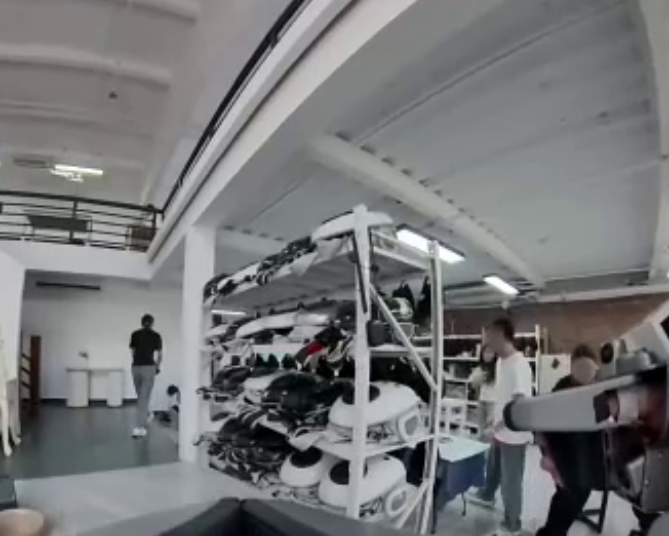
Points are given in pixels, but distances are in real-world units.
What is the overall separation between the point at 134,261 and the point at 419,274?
4.783 metres

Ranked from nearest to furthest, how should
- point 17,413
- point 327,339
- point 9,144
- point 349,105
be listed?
1. point 327,339
2. point 349,105
3. point 17,413
4. point 9,144

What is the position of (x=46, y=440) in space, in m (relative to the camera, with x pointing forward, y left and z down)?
(2.169, 3.280, 1.892)

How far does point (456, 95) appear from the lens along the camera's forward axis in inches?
80.15

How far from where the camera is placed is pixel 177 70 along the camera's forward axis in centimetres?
507.4

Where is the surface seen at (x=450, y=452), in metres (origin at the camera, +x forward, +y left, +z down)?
(2.266, -1.020, 1.411)

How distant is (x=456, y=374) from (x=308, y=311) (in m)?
4.737

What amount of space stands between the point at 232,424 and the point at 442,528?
2.002 m

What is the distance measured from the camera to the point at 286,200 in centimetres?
324.1

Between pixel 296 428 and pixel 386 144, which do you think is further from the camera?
pixel 386 144

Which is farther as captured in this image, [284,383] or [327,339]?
[284,383]

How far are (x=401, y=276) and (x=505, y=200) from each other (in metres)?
2.133

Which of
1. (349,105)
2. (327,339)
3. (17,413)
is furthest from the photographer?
(17,413)

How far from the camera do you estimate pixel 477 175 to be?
2899 mm

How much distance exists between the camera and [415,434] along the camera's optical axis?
4.480 feet

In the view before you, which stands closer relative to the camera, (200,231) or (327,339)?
(327,339)

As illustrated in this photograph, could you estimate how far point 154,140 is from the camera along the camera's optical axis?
6592mm

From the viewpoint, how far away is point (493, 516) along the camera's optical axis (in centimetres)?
227.3

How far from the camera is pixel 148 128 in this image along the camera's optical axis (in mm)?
6305

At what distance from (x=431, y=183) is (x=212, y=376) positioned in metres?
2.816

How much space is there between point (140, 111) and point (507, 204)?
6.856 m

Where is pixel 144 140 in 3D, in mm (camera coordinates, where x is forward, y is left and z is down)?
(6612, 4315, -3352)

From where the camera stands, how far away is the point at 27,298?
3.870 metres
